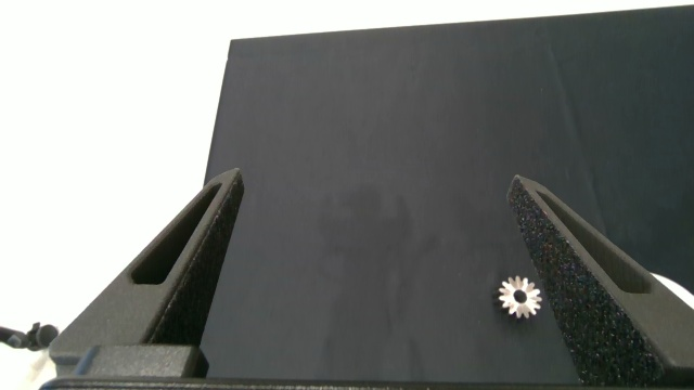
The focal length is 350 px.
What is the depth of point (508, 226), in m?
0.502
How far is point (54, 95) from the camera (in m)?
0.703
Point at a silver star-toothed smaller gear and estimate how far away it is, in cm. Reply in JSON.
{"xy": [522, 299], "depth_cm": 45.2}
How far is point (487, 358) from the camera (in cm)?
43.1
